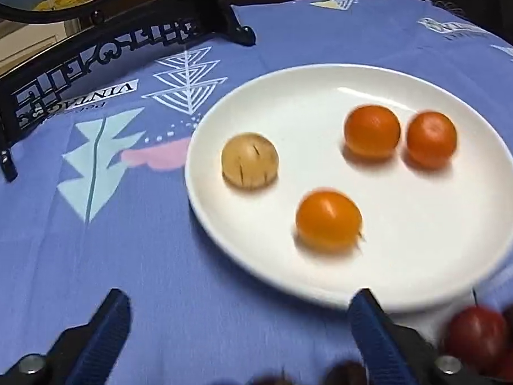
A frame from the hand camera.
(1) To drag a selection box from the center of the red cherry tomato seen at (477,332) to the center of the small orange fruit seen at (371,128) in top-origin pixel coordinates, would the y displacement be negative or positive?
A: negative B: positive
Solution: A: negative
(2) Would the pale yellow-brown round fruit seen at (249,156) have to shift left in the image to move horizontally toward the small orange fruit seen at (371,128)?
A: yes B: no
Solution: B: no
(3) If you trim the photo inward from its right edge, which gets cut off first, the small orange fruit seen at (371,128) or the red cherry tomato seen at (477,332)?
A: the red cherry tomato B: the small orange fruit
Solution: A: the red cherry tomato
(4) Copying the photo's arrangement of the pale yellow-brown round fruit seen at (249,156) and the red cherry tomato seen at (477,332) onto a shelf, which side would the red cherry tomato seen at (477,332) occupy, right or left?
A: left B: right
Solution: B: right
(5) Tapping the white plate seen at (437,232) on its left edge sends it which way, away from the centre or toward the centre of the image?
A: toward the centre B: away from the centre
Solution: B: away from the centre
